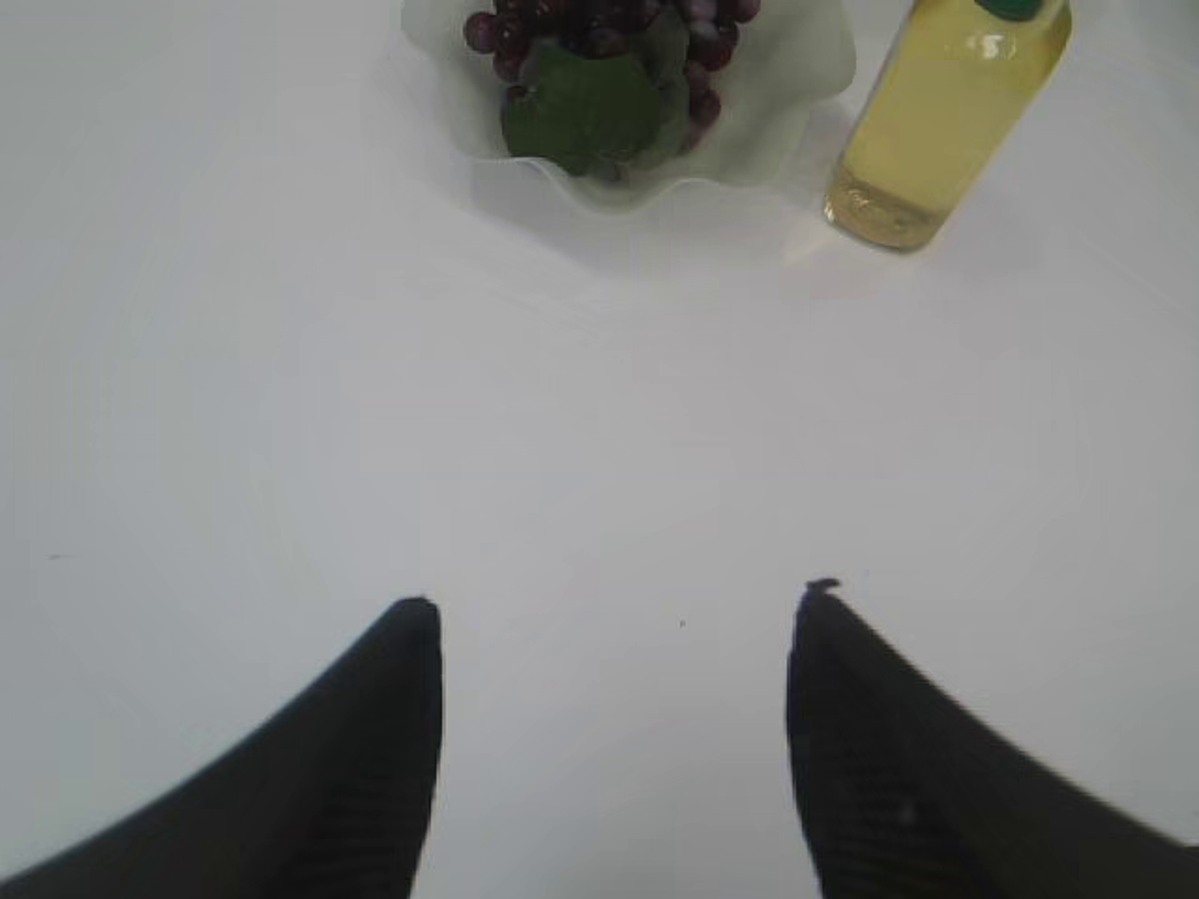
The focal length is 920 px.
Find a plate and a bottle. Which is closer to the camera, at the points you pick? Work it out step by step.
Plate: at (787, 115), depth ≈ 44.3 cm
Bottle: at (948, 115), depth ≈ 38.2 cm
Compare the depths: 38.2 < 44.3
Answer: bottle
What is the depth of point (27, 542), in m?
0.396
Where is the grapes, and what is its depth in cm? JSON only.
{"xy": [611, 30], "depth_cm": 41.9}
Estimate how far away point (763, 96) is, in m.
0.474
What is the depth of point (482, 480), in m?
0.414
